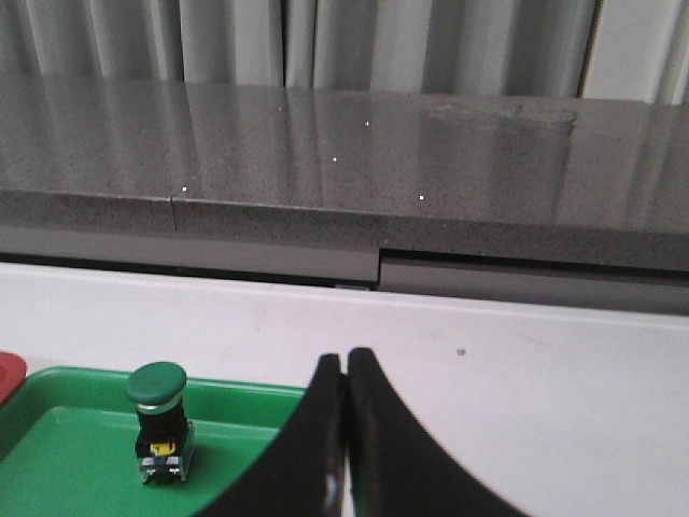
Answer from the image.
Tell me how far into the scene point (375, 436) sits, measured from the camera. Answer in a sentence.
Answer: From the lens, point (375, 436) is about 3.1 inches away.
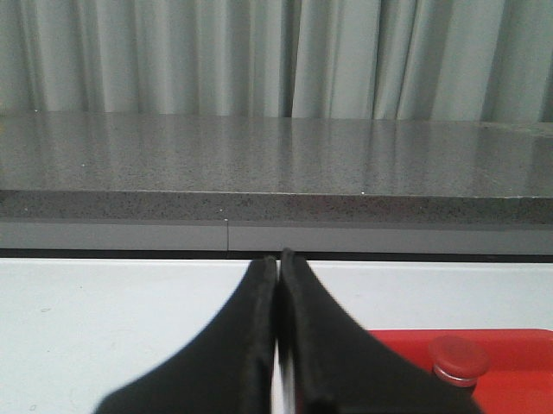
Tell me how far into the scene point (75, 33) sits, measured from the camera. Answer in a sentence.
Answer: From the lens, point (75, 33) is about 40.5 inches away.
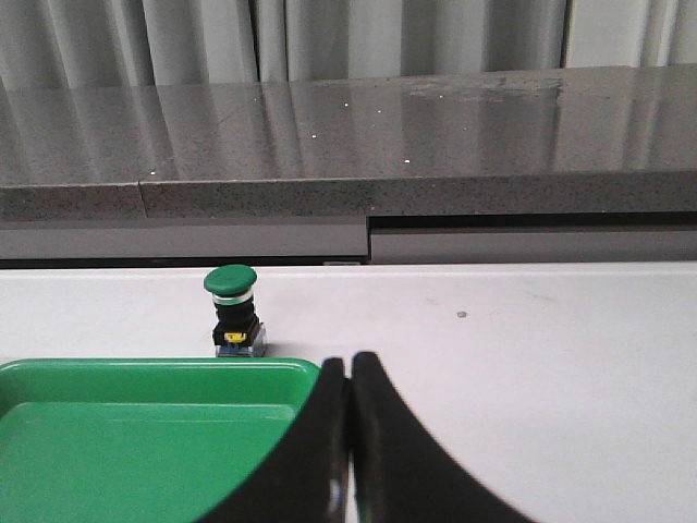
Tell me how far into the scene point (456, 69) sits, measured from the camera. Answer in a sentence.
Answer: From the lens, point (456, 69) is about 39.7 inches away.
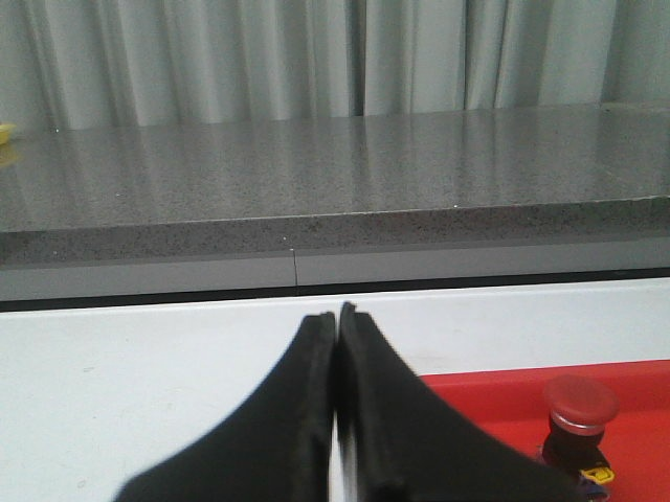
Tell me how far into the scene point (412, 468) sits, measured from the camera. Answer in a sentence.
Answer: From the lens, point (412, 468) is about 2.4 inches away.
